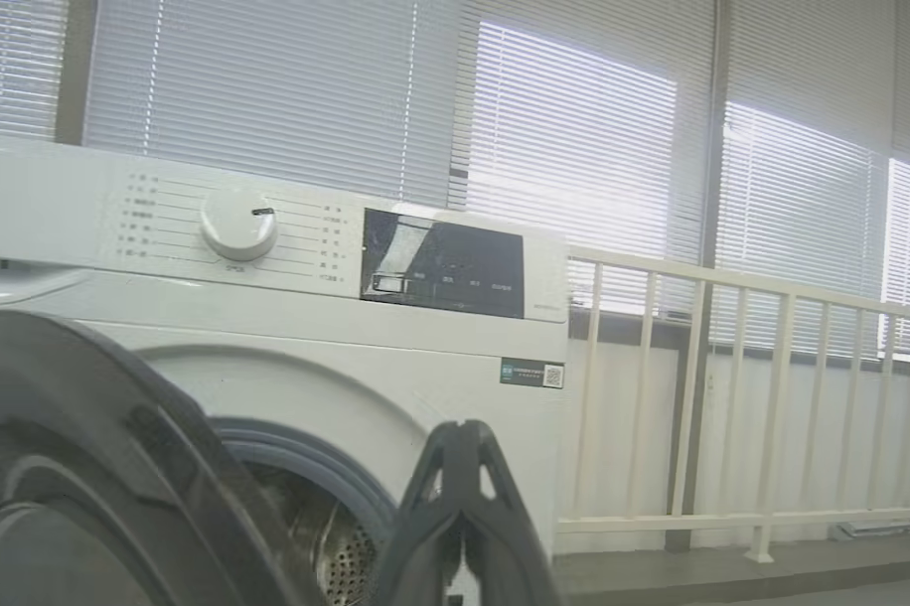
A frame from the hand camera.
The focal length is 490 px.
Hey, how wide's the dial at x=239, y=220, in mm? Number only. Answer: 58
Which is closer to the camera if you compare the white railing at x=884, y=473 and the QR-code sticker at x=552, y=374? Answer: QR-code sticker
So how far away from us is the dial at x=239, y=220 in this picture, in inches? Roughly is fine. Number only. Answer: 14
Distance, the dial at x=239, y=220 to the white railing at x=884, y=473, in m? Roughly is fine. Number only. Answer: 1.91
